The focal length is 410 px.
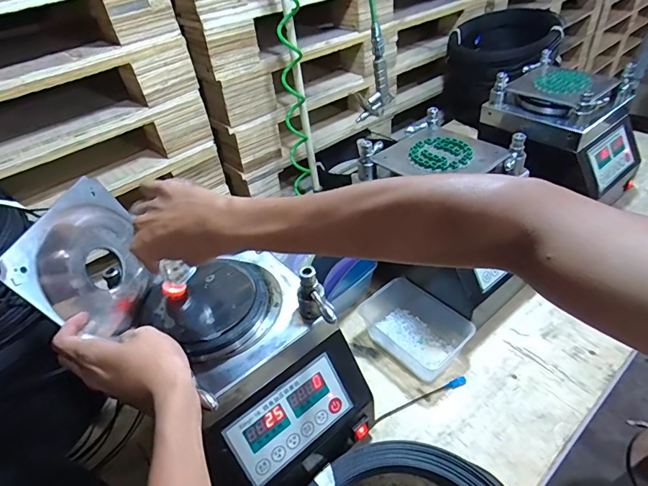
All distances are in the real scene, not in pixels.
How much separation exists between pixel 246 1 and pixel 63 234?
67.2 centimetres

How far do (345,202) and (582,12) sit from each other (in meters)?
2.20

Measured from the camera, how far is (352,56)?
1.16 m

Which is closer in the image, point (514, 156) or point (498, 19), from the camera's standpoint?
point (514, 156)

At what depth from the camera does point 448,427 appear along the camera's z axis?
61.6 cm

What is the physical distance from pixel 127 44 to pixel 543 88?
0.84 meters

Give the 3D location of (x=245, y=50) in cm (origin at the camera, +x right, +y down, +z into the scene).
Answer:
(-17.6, -43.1, 91.5)

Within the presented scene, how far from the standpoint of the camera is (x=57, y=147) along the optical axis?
0.76 metres

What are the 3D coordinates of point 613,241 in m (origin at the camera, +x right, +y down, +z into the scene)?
(0.170, -0.001, 0.240)

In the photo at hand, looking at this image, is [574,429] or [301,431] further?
[574,429]

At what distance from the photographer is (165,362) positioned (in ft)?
1.18

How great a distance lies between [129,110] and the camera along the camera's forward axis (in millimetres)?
830

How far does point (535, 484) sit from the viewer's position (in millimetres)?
544

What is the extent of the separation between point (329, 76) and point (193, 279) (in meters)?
0.86

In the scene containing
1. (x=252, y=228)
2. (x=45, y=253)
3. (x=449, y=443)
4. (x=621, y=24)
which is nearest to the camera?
(x=252, y=228)

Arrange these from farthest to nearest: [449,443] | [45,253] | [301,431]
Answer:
[449,443] → [301,431] → [45,253]

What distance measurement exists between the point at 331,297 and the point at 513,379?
328 millimetres

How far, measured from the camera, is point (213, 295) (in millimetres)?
524

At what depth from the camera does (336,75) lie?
1177mm

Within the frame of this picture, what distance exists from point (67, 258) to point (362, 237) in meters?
0.32

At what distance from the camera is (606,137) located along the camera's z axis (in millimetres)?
834

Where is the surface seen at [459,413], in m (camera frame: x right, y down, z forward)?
(0.209, 0.264, 0.632)

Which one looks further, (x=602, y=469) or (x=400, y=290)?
(x=602, y=469)
